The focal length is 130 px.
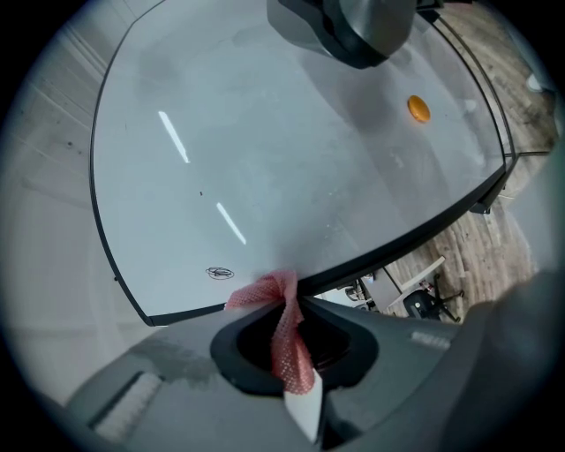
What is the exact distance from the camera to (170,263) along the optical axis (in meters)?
0.136

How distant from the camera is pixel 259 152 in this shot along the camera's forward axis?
95 millimetres

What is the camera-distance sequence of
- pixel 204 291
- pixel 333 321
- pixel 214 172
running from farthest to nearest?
1. pixel 204 291
2. pixel 214 172
3. pixel 333 321

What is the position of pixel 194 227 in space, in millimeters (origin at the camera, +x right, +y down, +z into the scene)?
(-94, -3, 122)

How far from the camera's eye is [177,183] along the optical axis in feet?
0.333

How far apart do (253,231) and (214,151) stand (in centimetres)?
8.0

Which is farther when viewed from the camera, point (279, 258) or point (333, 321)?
point (279, 258)

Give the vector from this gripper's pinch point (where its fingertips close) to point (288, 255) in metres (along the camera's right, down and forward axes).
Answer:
(-0.005, -0.029, 0.019)

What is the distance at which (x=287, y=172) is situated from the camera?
114 mm

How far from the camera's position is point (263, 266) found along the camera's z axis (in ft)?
0.432

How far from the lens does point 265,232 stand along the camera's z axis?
126 mm

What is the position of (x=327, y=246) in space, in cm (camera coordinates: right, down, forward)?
(4.1, 1.6, 12.6)

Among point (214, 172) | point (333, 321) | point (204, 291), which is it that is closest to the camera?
point (333, 321)

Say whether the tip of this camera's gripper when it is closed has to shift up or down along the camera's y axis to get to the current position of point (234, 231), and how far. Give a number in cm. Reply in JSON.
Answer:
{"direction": "up", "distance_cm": 5.2}

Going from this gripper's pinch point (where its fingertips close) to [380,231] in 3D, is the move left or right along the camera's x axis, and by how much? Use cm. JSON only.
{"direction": "right", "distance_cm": 9.0}

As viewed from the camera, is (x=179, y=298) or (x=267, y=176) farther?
(x=179, y=298)

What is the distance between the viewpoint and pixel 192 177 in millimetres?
100

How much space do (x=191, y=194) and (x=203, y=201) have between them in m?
0.015

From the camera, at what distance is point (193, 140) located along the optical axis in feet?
0.299

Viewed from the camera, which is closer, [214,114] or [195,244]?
[214,114]

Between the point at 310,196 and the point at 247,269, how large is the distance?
0.319ft

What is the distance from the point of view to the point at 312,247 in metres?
0.127

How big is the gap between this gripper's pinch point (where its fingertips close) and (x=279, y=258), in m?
0.035

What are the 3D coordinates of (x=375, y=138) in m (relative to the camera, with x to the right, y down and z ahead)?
(0.091, -0.094, 0.103)

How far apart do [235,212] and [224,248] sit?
4.2 cm

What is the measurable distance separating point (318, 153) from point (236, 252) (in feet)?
0.388

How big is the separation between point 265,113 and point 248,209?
0.094m
